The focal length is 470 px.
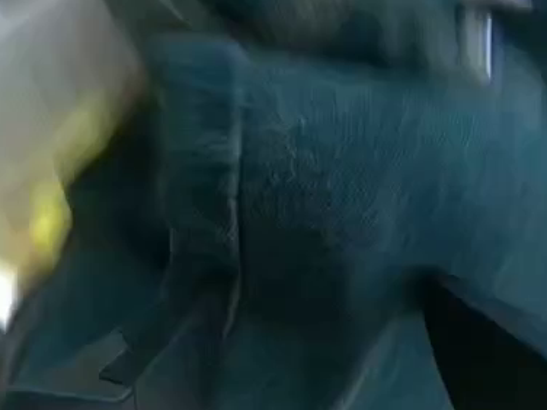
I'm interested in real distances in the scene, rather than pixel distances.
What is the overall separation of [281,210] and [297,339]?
2.7cm

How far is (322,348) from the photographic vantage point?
0.311 feet

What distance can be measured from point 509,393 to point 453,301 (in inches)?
0.81

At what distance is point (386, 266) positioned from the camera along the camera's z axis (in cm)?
9.6

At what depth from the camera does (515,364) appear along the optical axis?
0.07m

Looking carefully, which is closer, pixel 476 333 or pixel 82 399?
pixel 82 399

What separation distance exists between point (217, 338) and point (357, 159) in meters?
0.04

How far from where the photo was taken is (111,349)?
6.6cm

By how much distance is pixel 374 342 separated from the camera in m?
0.10

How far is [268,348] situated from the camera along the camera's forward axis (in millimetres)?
93

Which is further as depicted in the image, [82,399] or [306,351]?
[306,351]

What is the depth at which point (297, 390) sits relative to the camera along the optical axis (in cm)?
9.3

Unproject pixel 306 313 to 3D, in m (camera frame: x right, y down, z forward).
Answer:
(0.007, 0.022, 0.094)

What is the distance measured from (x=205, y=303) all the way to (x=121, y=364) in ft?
0.08

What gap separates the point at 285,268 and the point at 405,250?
26mm

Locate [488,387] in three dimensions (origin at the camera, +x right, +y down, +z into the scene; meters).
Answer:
(0.036, 0.031, 0.078)

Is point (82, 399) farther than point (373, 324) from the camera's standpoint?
No

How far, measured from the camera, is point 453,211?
101 millimetres

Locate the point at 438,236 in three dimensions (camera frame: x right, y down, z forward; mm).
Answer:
(36, 7, 101)

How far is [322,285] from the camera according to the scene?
0.306 ft
